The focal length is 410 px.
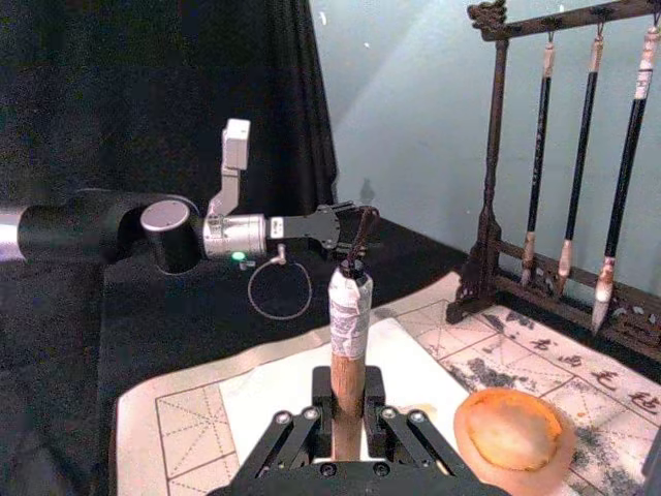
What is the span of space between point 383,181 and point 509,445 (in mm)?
676

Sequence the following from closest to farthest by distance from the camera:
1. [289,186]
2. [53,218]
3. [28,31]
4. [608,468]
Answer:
[608,468], [53,218], [28,31], [289,186]

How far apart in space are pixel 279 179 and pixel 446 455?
1.043 m

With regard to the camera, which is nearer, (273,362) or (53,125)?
(273,362)

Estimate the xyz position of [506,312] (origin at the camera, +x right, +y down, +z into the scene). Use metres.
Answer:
(0.239, 0.086, 0.542)

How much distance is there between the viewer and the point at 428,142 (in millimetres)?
761

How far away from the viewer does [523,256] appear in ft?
1.481

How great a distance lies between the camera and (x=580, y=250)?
54.0cm

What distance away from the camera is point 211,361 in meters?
0.507

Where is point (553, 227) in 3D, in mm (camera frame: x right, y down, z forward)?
(316, -29, 568)

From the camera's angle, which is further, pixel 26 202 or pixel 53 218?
pixel 26 202

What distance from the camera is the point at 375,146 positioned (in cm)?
92.0

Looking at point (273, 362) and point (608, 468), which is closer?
point (608, 468)

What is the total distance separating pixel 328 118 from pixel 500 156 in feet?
1.865

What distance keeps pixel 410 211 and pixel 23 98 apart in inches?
31.56

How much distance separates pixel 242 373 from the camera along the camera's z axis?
0.480 m

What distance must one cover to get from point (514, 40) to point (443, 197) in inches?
11.22

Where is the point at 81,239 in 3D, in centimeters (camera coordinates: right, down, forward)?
(-30.2, -1.1, 49.3)

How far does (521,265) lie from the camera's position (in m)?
0.609

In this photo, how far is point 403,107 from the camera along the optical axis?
801mm

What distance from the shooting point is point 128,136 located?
897mm

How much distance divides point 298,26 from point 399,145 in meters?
0.442

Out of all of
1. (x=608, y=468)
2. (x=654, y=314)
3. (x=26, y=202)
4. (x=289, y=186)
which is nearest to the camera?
(x=608, y=468)
